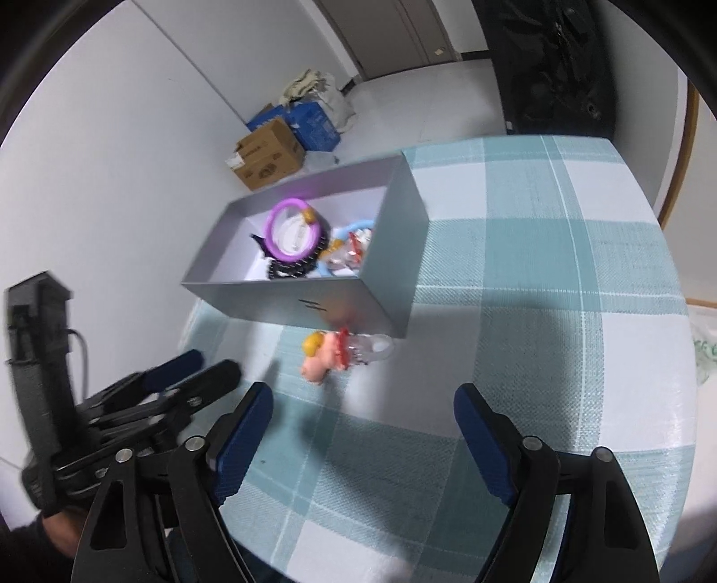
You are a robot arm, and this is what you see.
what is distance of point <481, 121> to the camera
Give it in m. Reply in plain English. Relative to the camera, point <481, 121> sits at a depth of 0.903 m.
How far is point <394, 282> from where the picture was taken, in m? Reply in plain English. From the viewpoint of this photo, point <394, 282> is 0.144 m away.
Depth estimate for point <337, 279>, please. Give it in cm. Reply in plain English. The distance from the camera to point <337, 279> is 11.8 cm.
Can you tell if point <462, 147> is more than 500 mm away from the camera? No
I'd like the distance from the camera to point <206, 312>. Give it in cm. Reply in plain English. Looking through the camera, point <206, 312> is about 26.8 cm away.
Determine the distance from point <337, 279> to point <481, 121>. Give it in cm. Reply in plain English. The segment joining point <337, 279> and point <481, 121> has a length of 123.1 cm.
